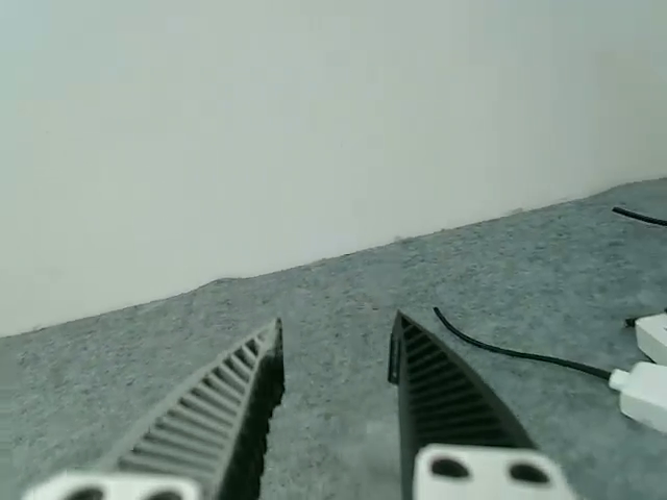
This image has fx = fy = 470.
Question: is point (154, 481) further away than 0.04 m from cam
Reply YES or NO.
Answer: YES

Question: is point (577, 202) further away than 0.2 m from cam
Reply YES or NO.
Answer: YES

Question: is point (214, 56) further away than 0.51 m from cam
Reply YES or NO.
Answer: NO

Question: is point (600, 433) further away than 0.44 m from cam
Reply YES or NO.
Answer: NO

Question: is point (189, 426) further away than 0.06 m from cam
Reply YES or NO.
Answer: YES

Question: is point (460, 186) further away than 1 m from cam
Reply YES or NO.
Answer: NO

